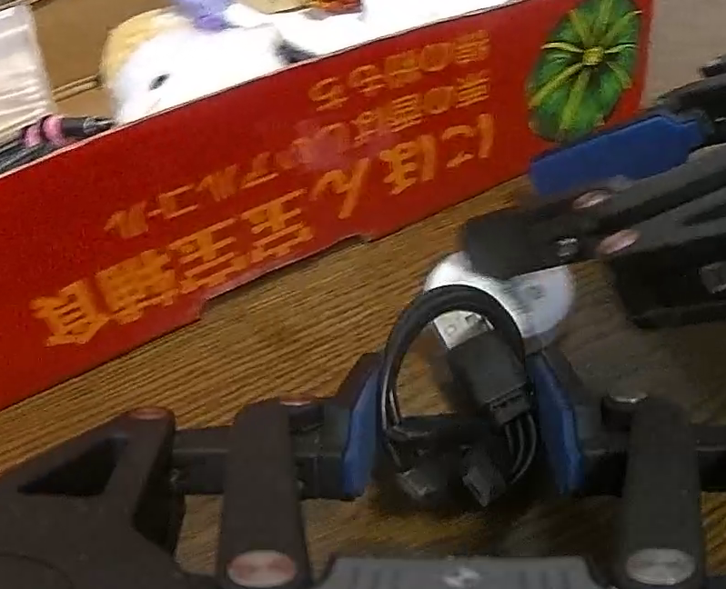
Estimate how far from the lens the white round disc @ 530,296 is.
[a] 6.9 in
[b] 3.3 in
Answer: [a]
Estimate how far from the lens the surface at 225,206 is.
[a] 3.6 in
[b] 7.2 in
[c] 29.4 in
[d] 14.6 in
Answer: [b]
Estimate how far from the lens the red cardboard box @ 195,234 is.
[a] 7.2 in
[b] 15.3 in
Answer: [a]
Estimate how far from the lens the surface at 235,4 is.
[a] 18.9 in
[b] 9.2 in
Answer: [b]
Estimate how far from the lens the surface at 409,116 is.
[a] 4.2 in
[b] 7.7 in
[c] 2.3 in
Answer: [b]
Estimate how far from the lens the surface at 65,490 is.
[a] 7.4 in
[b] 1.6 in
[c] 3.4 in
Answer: [c]
